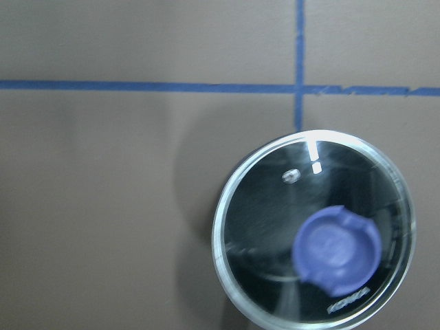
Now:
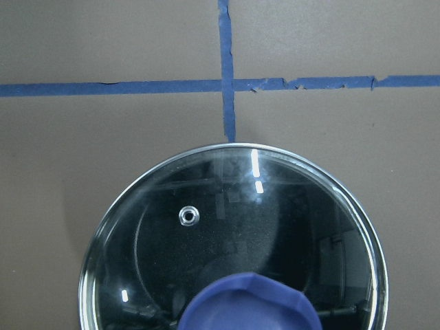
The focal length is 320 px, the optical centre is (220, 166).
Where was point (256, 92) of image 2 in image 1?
[319, 95]
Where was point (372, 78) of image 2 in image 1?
[407, 88]
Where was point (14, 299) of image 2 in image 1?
[136, 238]
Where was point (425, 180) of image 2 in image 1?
out of view
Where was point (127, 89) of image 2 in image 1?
[225, 89]
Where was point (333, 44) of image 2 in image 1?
[379, 61]
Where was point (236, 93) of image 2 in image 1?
[304, 95]
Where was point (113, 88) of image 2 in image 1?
[215, 88]
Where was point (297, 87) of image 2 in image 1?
[350, 93]
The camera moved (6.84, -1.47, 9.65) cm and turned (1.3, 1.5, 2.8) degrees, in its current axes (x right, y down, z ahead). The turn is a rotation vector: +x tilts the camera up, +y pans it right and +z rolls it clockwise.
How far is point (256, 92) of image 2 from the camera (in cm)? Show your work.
Match in image 1: (319, 95)
Lens distortion: small
With the camera's turn undone = (319, 95) rotated by (-1.3, -1.5, -2.8) degrees = (306, 99)
Parallax in x = 306 - 256 = 50 px
Pixels from centre = 306 - 220 = 86 px
Depth = (focal length * move right - pixels from centre * move ahead) / parallax = (320 * 6.84 - 86 * 9.65) / 50 = (2188.8 - 829.9) / 50 = 1358.9 / 50 = 27.2 cm
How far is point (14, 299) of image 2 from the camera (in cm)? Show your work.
Match in image 1: (136, 238)
Lens distortion: small
With the camera's turn undone = (136, 238) rotated by (-1.3, -1.5, -2.8) degrees = (130, 250)
Parallax in x = 130 - 14 = 116 px
Pixels from centre = 130 - 220 = -90 px
Depth = (focal length * move right - pixels from centre * move ahead) / parallax = (320 * 6.84 - (-90) * 9.65) / 116 = (2188.8 - (-868.5)) / 116 = 3057.3 / 116 = 26.4 cm
